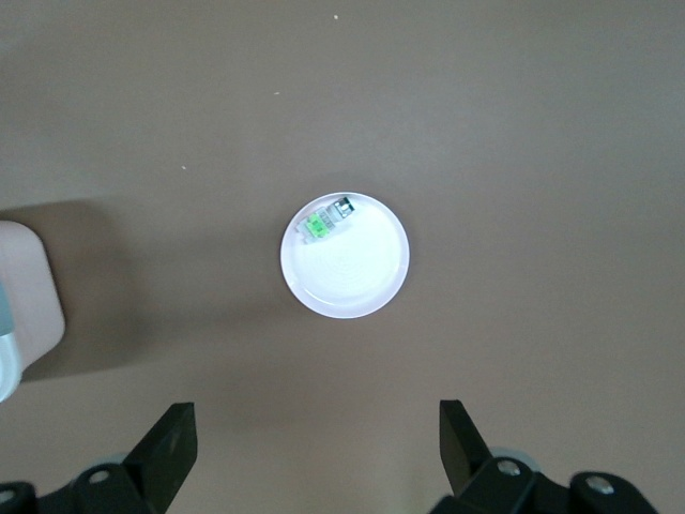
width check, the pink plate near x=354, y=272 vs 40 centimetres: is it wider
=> no
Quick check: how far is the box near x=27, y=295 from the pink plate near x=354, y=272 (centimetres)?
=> 43.4 centimetres
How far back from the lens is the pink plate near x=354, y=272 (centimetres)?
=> 61.7 centimetres
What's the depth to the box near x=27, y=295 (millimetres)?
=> 529 millimetres
